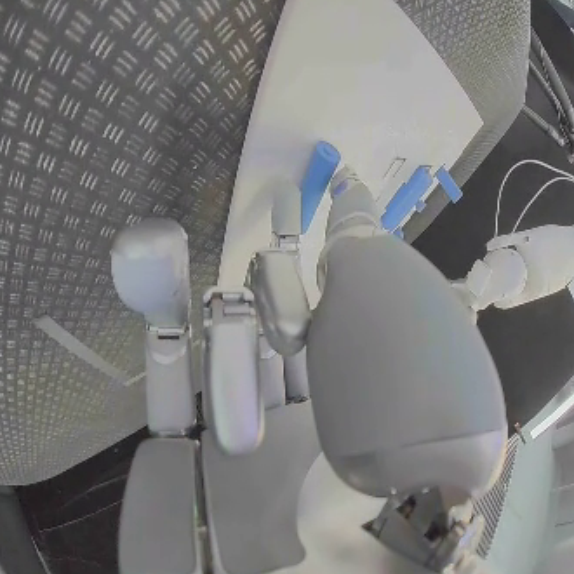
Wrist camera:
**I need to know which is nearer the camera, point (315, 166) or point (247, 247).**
point (315, 166)

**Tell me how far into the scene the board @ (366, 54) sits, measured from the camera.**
8.2 centimetres

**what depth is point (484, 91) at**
17.1 centimetres

